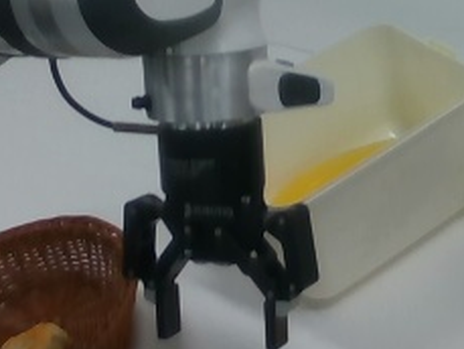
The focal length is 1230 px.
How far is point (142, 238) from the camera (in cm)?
91.0
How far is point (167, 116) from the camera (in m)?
0.842
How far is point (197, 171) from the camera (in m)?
0.848
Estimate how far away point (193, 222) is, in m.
0.883
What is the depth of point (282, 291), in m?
0.869
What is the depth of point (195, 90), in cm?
83.3
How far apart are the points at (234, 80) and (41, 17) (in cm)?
13.9
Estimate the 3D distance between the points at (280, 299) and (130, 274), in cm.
12.4
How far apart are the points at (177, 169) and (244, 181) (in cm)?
4.7
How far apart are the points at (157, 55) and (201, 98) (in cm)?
4.3
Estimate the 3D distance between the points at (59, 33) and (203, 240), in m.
0.201
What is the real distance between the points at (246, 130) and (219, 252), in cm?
9.2
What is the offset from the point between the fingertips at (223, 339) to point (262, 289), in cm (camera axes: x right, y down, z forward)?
3.2, -4.4, -3.5
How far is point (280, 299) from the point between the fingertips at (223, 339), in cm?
6.7
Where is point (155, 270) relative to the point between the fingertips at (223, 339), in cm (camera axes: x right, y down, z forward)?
-5.1, -5.1, 0.0
